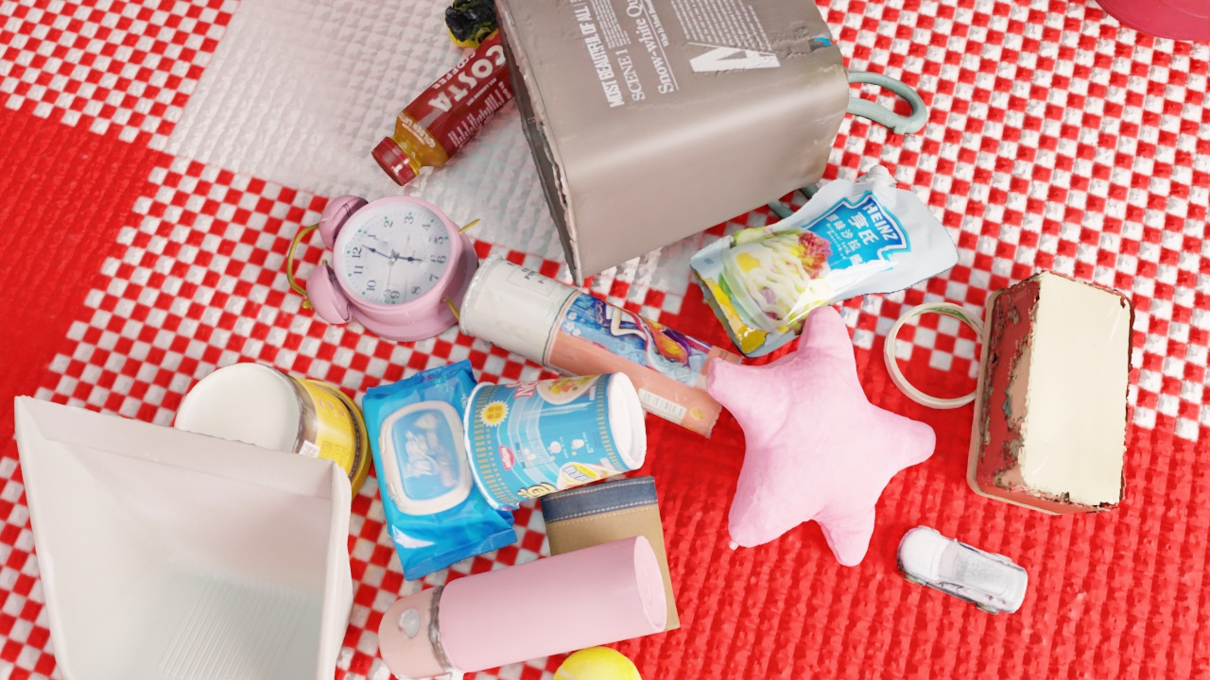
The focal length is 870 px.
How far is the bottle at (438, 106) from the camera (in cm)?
76.0
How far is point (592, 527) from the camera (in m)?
0.63
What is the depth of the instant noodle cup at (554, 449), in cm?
63.2
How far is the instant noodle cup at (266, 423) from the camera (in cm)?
65.0
